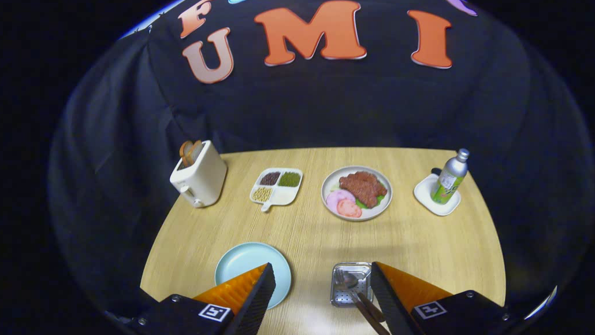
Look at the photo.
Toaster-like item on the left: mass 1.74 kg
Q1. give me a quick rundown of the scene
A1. A light wood table is set with food and kitchen items, including a plate of meat and vegetables, an empty light blue plate, a metal tray and a bottle. Behind it is a dark cloth backdrop with big letters on it. Two gripper parts with orange pads and black-and-white markers come in from the bottom edge.

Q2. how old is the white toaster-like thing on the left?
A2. Can't tell its age from a photo.

Q3. Can you tell how far the surface at [272, 169] is from the camera? (Unit: inches) Reply in plain English.
A3. Along the camera's viewing axis, the surface at [272, 169] is 26.2 in out.

Q4. From this vantage point, how far off is the surface at [194, 286]? (Unit: inches) Reply in plain English.
A4. The surface at [194, 286] lies at roughly 14.1 in from the camera.

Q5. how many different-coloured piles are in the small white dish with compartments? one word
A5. Three

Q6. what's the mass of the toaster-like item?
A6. 1.74 kg

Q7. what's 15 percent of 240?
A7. 36

Q8. In this picture, how far from the camera is the spot @ [350, 284]? (Unit: inches) Reply in plain English.
A8. The spot @ [350, 284] appears at a camera distance of 10.9 in.

